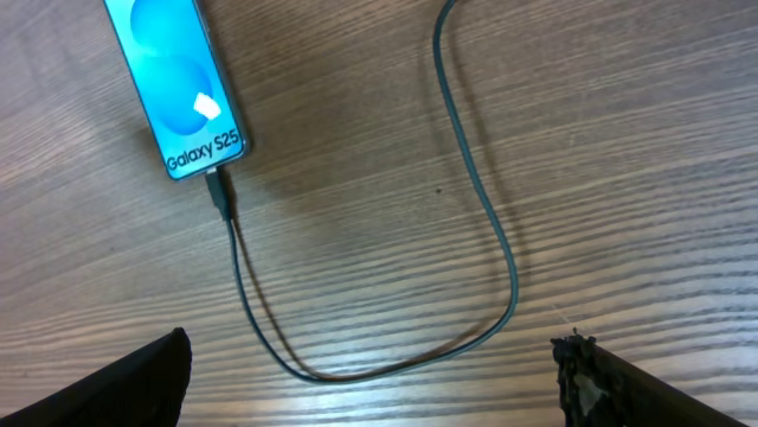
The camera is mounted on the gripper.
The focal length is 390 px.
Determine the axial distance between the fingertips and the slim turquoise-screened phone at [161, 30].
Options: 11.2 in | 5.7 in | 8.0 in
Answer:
8.0 in
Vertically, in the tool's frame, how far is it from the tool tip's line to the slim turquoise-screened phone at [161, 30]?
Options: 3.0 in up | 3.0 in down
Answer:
3.0 in up
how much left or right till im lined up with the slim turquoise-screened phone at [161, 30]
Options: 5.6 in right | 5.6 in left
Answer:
5.6 in left
